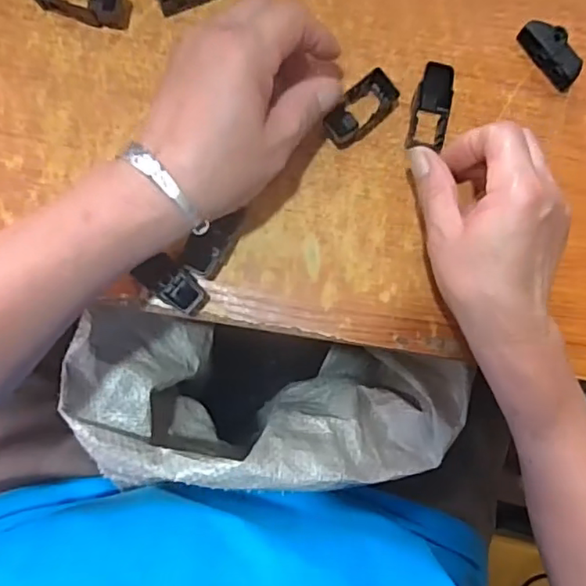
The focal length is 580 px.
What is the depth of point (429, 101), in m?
0.358
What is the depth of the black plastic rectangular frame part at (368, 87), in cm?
36.2
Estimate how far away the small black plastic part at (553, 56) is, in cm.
37.2
